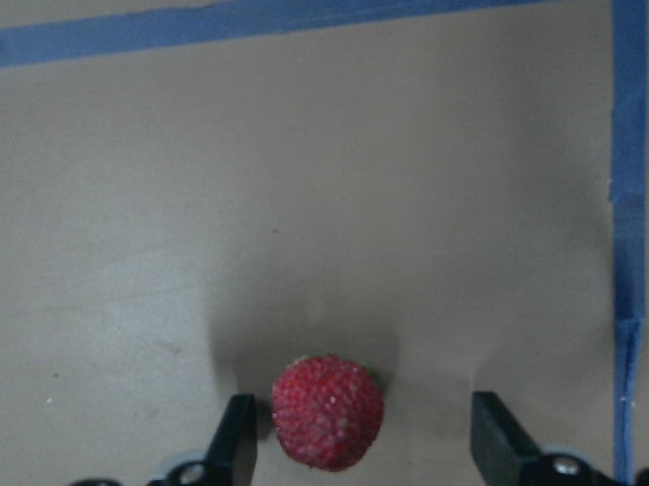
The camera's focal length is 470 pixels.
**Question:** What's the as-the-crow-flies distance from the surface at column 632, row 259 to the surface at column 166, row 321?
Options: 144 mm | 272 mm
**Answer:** 144 mm

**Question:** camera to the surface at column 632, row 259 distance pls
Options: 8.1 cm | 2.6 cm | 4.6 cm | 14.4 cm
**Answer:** 14.4 cm

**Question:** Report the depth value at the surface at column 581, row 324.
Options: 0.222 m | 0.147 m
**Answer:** 0.147 m

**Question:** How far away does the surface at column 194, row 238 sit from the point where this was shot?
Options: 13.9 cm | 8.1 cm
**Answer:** 13.9 cm

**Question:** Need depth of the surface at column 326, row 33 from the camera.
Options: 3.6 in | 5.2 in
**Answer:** 5.2 in

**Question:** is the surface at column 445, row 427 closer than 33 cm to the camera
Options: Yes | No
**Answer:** Yes

